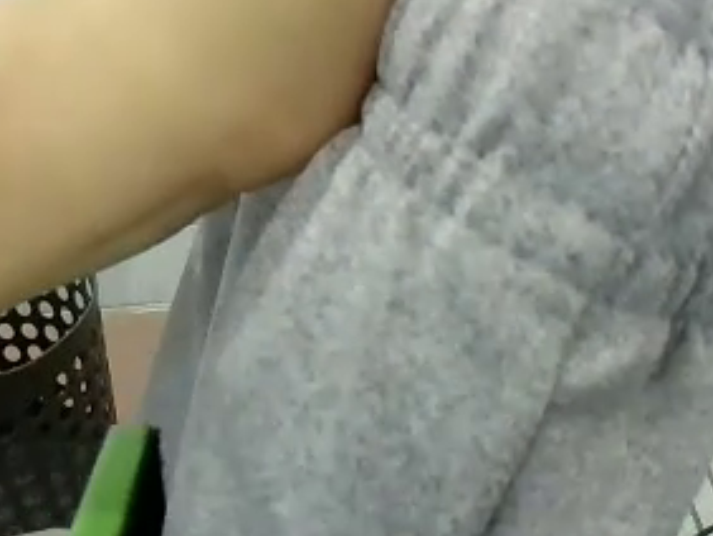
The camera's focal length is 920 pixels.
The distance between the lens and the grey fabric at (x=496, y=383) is 3 inches.
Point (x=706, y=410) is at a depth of 4 inches.
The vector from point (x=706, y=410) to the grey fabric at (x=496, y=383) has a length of 1 inch.
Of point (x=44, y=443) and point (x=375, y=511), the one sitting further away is point (x=44, y=443).
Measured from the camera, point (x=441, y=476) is 4 inches away.
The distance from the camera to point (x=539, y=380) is 3 inches.
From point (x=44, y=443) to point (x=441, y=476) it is 19 inches.
